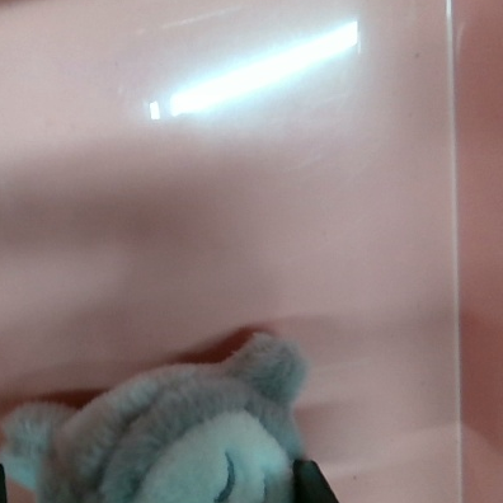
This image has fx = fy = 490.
1. side-to-side offset of the grey plush toy at 177,488 from fingertips
Right by 10 millimeters.
